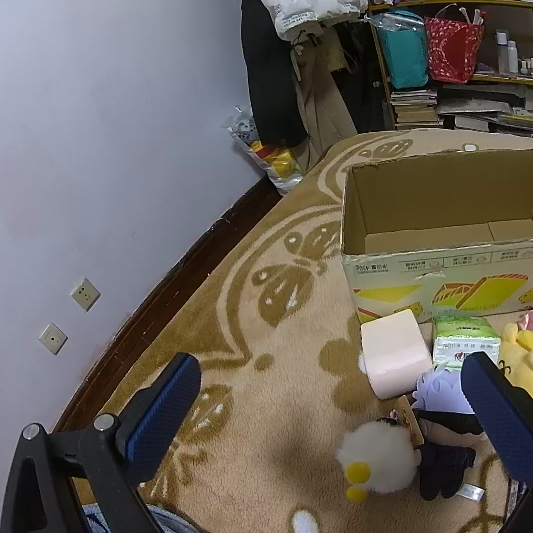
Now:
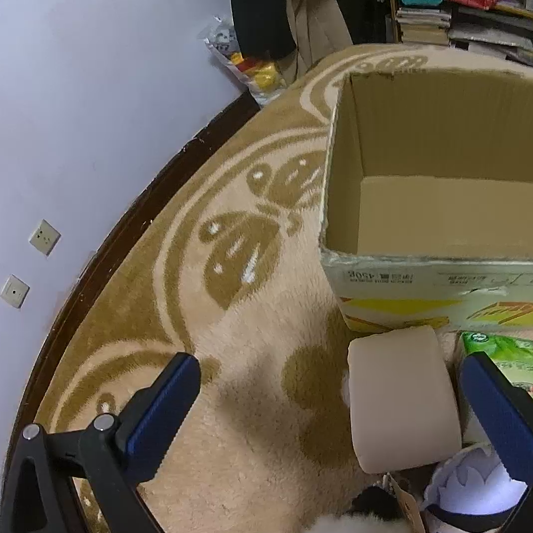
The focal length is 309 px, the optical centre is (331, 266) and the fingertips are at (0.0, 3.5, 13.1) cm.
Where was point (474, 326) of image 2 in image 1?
[441, 311]
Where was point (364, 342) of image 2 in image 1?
[369, 323]
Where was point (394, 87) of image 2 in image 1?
[380, 174]
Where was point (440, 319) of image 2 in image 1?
[415, 306]
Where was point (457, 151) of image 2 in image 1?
[426, 209]
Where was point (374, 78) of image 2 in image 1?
[366, 168]
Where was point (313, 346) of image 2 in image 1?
[338, 339]
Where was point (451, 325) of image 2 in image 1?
[425, 313]
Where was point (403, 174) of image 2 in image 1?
[393, 230]
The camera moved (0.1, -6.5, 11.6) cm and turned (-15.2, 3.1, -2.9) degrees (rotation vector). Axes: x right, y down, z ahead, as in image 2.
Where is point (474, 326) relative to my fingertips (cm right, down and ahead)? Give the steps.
Match in image 1: (441, 311)
Lens distortion: noticeable, but triangulation still works here
With the camera's turn undone = (441, 311) rotated by (15.2, -3.1, 2.9) degrees = (422, 233)
Shift in y = 233 - 326 = -93 px
Pixels from centre = 233 - 266 = -33 px
Depth = (focal length × move down - pixels from centre × move ahead) / shift = (309 × (-6.5) - (-33) × 11.6) / (-93) = (-2008.5 - (-382.8)) / (-93) = -1625.7 / (-93) = 17.5 cm
Right of the camera ≈ 8.9 cm
Down from the camera ≈ 3.7 cm
From the fingertips = (right, down, depth) - fingertips = (8.9, 3.7, 17.5) - (0.0, 3.5, 13.1) = (8.9, 0.2, 4.4) cm
Between the fingers? no
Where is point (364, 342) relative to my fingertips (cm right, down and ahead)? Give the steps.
Match in image 1: (369, 323)
Lens distortion: small
With the camera's turn undone = (369, 323) rotated by (15.2, -3.1, 2.9) degrees = (351, 242)
Shift in y = 242 - 342 = -100 px
Pixels from centre = 242 - 266 = -24 px
Depth = (focal length × move down - pixels from centre × move ahead) / shift = (309 × (-6.5) - (-24) × 11.6) / (-100) = (-2008.5 - (-278.4)) / (-100) = -1730.1 / (-100) = 17.3 cm
Right of the camera ≈ 1.9 cm
Down from the camera ≈ 4.4 cm
From the fingertips = (right, down, depth) - fingertips = (1.9, 4.4, 17.3) - (0.0, 3.5, 13.1) = (1.9, 0.9, 4.2) cm
Between the fingers? no
